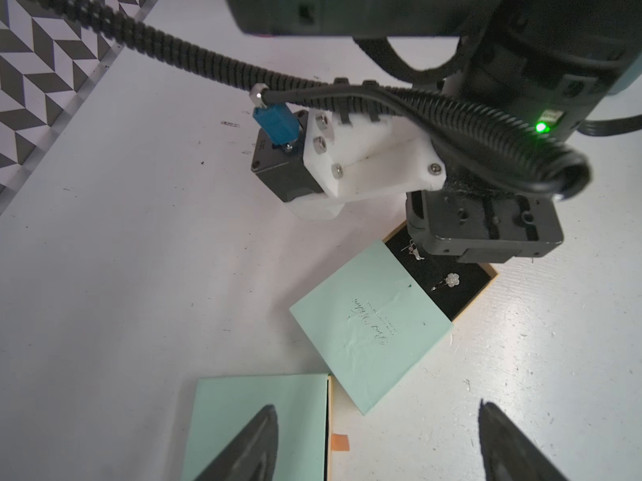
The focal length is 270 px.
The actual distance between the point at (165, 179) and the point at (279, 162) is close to 0.23 m.
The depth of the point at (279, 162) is 0.13 m.
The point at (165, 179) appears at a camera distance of 0.31 m.
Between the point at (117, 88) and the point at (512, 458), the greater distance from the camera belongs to the point at (117, 88).
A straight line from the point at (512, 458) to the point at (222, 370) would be 0.22 m long.
